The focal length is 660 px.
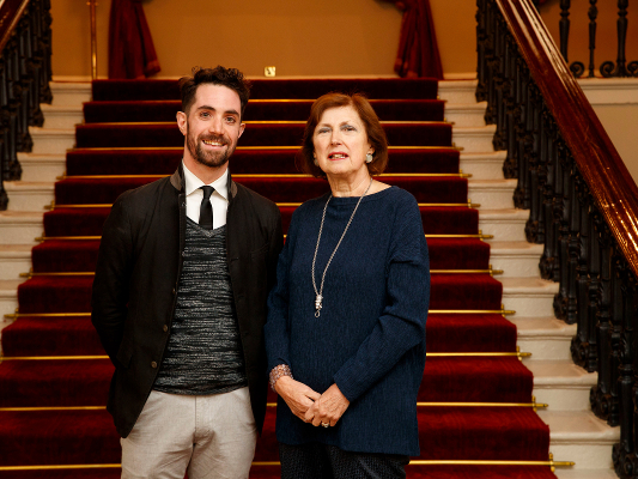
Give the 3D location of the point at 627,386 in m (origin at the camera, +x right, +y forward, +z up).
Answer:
(1.14, 2.44, -0.54)

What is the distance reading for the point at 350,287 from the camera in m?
1.61

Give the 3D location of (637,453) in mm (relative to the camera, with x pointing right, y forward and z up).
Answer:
(1146, 2386, -769)

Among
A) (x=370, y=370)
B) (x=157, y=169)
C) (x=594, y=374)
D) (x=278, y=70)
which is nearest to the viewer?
(x=370, y=370)

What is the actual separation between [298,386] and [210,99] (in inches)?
29.7

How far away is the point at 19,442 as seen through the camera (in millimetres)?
2556

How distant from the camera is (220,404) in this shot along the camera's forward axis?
1.70 m

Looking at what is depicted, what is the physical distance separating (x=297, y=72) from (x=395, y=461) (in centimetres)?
552

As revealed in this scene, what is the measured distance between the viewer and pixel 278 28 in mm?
6587

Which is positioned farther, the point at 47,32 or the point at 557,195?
the point at 47,32

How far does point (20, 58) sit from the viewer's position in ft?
12.9

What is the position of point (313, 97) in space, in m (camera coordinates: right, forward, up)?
(-0.04, 4.73, 1.02)

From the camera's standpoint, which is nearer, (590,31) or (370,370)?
(370,370)

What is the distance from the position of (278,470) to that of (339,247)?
1329 mm

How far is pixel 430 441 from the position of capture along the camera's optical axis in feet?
8.67

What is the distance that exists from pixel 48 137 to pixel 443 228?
8.26ft

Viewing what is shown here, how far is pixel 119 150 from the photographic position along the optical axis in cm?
413

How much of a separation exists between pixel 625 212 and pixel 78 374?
2.30 m

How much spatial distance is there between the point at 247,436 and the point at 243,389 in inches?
5.1

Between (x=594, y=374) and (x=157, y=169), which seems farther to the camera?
(x=157, y=169)

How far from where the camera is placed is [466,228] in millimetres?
3643

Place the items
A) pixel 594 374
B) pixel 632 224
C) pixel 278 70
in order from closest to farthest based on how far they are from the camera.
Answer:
1. pixel 632 224
2. pixel 594 374
3. pixel 278 70

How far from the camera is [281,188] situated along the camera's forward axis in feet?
12.6
